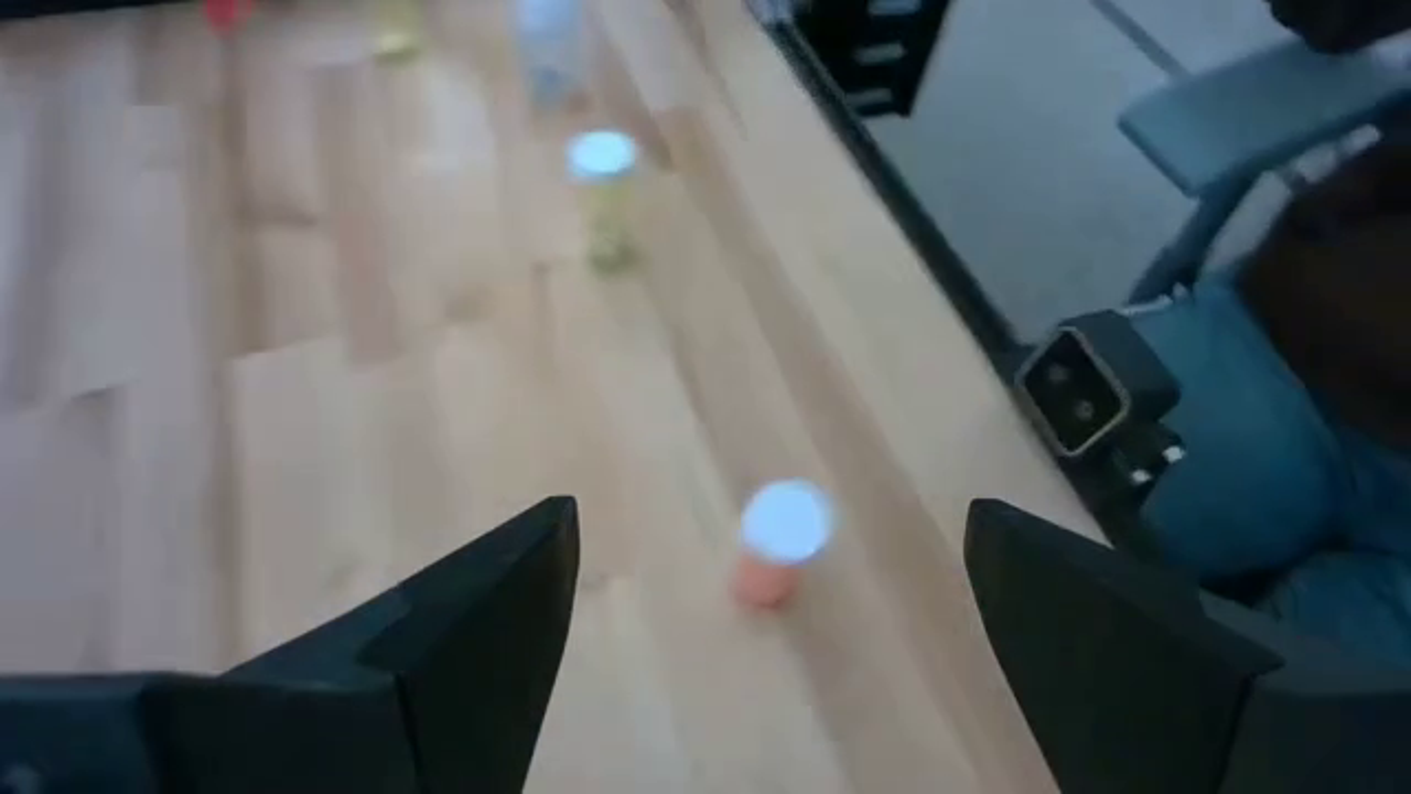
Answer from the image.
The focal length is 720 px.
How wide must the gripper open to fit around the white cap @ (785, 521)?
2.8 centimeters
how far away is the white cap @ (785, 521) from the camera in this shot
22.0 centimeters
